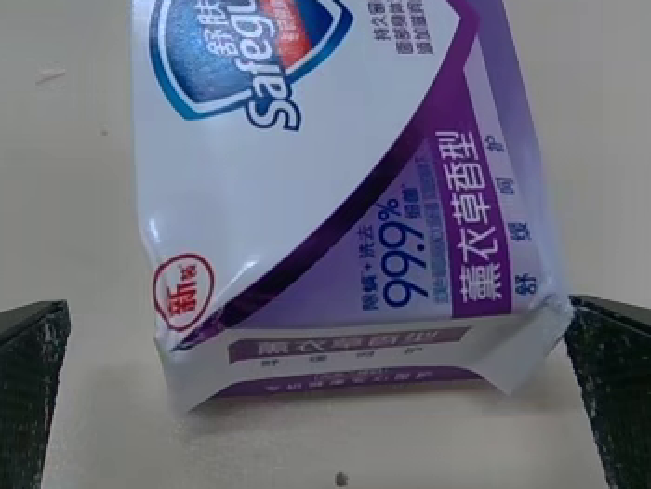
Prompt: Let me know the depth of point <486, 289>. Roughly is fine.
Response: 10 centimetres

Prompt: am i right that point <287, 292> is further from camera than point <434, 452>
Write 1 for yes and 0 for no.
Response: 0

Prompt: I want to know how far point <438, 318> is from the camera. Roughly is fine.
Response: 10 centimetres

Prompt: Say which is nearer to the lens: point <25, 391> or point <464, 147>.
Response: Point <25, 391>

Prompt: Camera-to-point <423, 283> range? Roughly is fine.
Response: 10 centimetres

